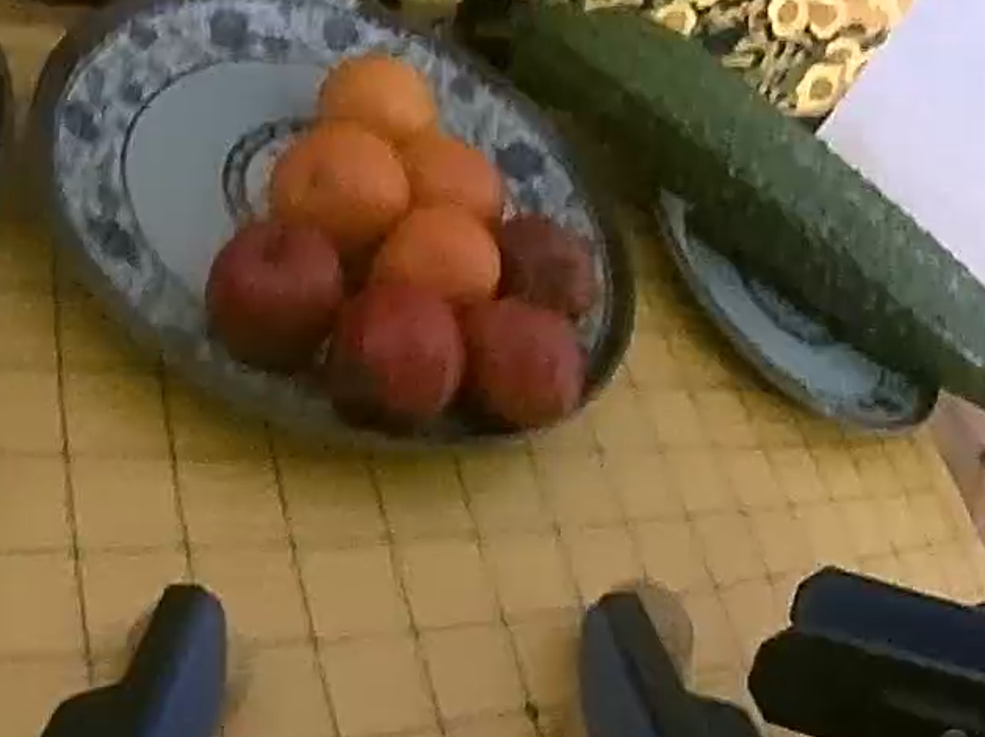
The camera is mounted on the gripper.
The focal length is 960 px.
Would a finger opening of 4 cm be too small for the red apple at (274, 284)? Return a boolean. False
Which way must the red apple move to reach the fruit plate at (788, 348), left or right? Right.
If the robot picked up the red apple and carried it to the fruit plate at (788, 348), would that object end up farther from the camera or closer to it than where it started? Farther.
